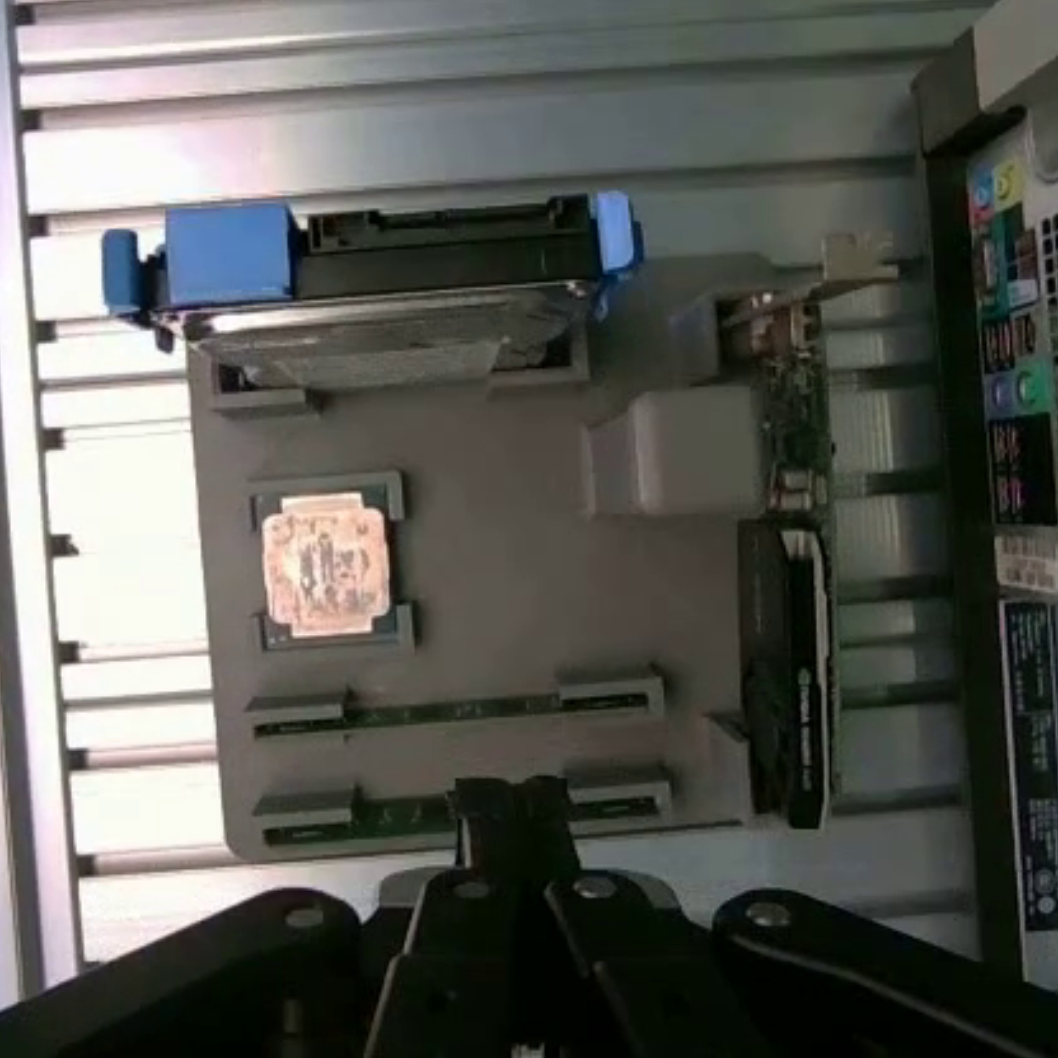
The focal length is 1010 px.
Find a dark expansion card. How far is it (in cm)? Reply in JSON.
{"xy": [792, 629], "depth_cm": 29.3}
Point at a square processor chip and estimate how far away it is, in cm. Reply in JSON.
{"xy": [329, 565], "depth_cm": 35.0}
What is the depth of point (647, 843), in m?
0.371
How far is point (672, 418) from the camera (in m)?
0.228
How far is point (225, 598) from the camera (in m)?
0.364
